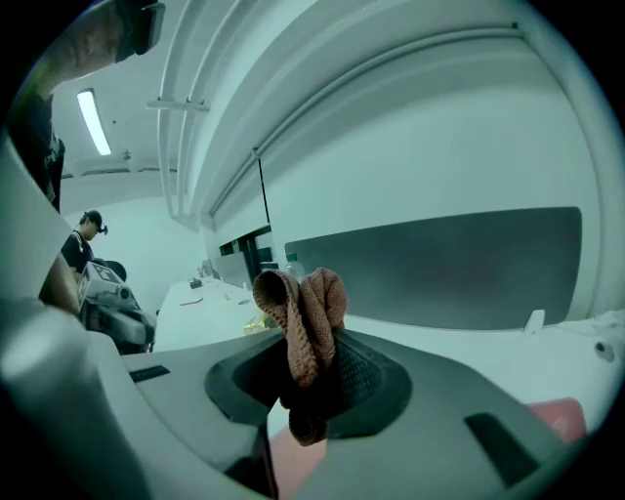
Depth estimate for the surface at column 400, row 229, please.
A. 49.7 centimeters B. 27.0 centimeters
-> B.
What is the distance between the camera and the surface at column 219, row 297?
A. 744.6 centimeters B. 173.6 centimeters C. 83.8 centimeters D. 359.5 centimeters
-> C.
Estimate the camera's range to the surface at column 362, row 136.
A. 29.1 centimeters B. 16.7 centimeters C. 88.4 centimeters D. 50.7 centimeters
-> D.
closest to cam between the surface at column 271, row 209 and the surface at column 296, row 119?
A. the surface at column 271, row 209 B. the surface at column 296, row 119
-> B.
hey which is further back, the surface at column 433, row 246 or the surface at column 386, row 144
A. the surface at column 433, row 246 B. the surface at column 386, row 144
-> B.
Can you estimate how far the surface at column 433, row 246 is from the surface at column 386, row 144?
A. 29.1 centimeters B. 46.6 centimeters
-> B.
